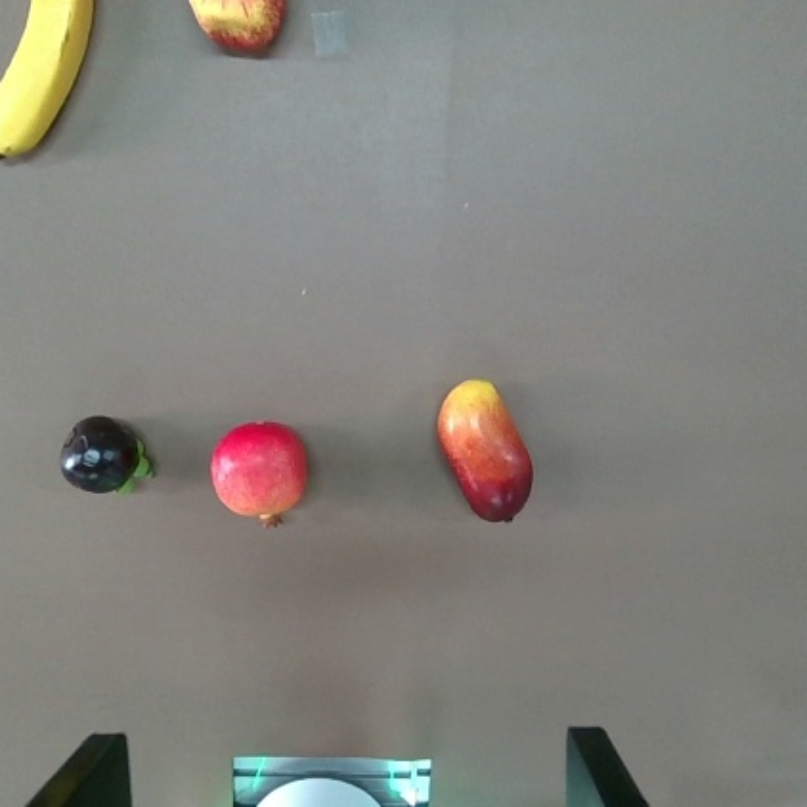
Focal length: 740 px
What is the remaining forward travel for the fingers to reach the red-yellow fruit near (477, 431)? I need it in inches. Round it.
Approximately 17in.
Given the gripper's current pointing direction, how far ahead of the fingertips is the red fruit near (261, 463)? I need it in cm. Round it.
Approximately 42cm.
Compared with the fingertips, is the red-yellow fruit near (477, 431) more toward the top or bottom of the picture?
Top.
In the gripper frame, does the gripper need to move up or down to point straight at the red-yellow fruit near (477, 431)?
Up.
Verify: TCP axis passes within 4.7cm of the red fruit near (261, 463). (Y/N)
N.
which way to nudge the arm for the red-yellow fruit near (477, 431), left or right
Right.
